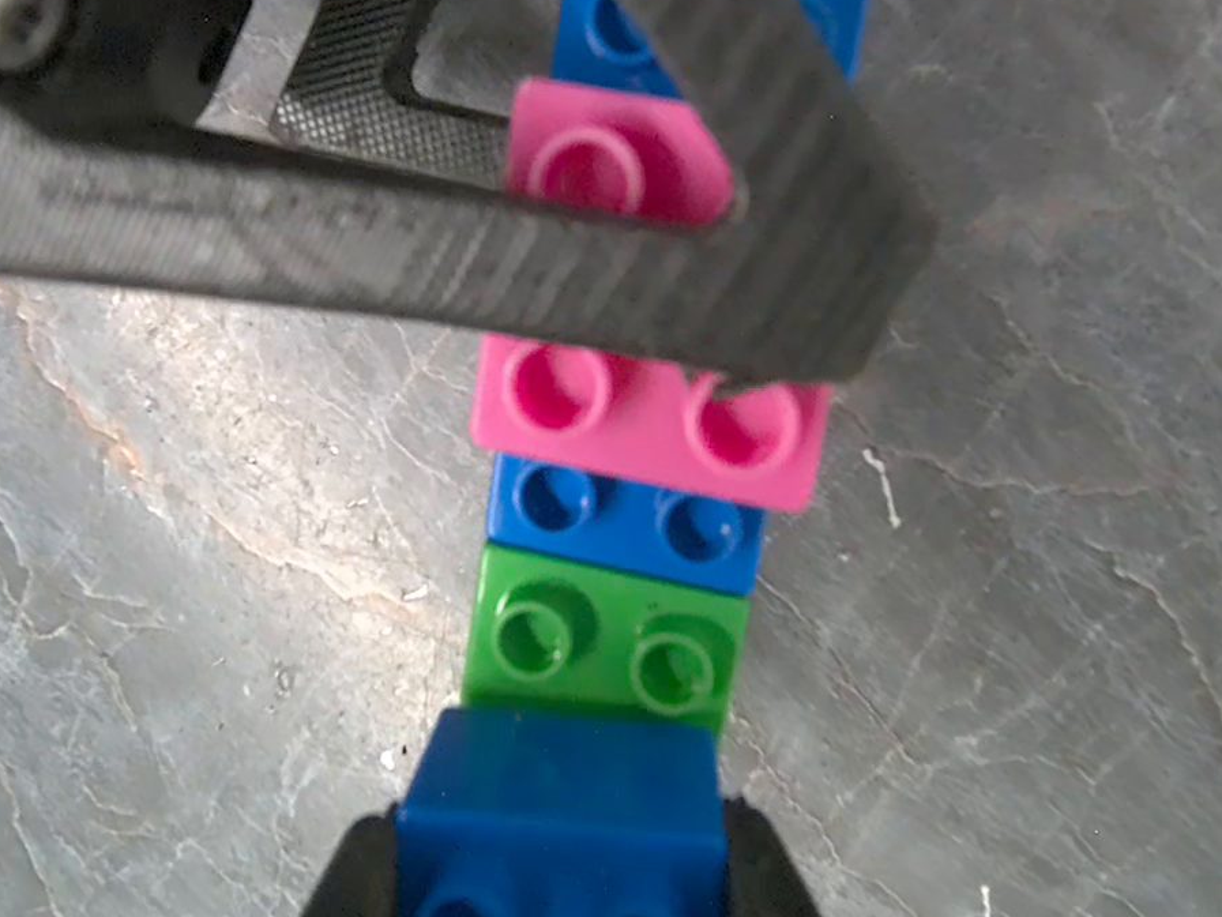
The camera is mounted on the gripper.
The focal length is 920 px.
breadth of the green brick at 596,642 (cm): 1.5
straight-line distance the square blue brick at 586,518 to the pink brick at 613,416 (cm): 1.8
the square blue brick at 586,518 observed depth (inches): 3.7
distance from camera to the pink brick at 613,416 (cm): 8.1
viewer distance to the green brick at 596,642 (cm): 9.8
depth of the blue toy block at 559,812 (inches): 3.3
